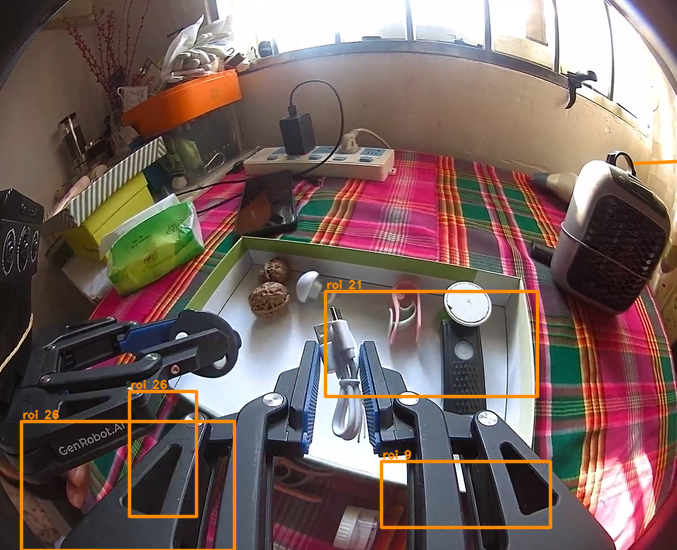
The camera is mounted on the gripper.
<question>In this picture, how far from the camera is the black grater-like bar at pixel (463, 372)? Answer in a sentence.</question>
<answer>The range from the camera to the black grater-like bar at pixel (463, 372) is 0.133 m.</answer>
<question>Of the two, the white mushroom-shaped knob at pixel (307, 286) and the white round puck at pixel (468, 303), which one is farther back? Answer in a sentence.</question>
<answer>As for the white mushroom-shaped knob at pixel (307, 286) and the white round puck at pixel (468, 303), the farther away is the white mushroom-shaped knob.</answer>
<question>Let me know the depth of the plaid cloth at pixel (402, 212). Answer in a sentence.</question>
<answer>The plaid cloth at pixel (402, 212) lies at roughly 0.277 m from the camera.</answer>
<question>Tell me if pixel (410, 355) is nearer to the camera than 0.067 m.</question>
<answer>No.</answer>
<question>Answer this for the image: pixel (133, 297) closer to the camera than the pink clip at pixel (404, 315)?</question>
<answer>No.</answer>
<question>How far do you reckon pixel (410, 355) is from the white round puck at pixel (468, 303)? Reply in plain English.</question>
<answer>Straight-line distance, pixel (410, 355) to the white round puck at pixel (468, 303): 0.053 m.</answer>
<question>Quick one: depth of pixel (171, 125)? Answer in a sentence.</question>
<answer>The camera sees pixel (171, 125) at a depth of 0.336 m.</answer>
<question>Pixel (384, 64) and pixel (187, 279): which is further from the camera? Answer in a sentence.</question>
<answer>Of pixel (384, 64) and pixel (187, 279), the more distant from the viewpoint is pixel (384, 64).</answer>
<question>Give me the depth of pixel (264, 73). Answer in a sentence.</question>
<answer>The depth at pixel (264, 73) is 0.399 m.</answer>
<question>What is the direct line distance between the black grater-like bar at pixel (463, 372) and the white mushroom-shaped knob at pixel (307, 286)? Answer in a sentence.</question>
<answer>The black grater-like bar at pixel (463, 372) and the white mushroom-shaped knob at pixel (307, 286) sit about 0.124 m from each other.</answer>
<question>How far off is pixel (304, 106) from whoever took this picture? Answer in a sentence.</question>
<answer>Looking through the camera, pixel (304, 106) is about 0.440 m away.</answer>
